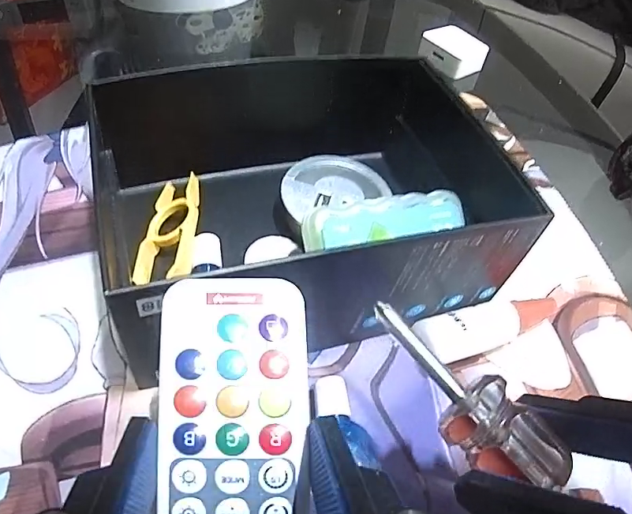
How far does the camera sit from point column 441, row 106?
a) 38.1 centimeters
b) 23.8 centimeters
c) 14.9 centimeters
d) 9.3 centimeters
b
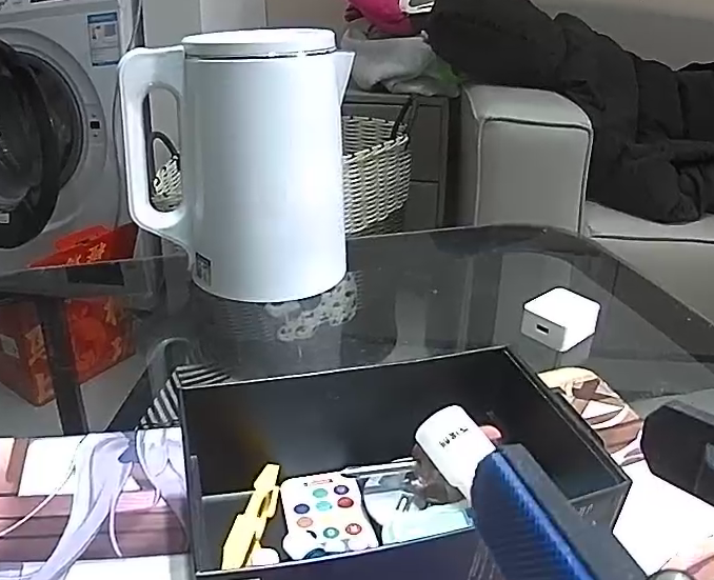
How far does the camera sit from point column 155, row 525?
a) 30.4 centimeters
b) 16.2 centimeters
a
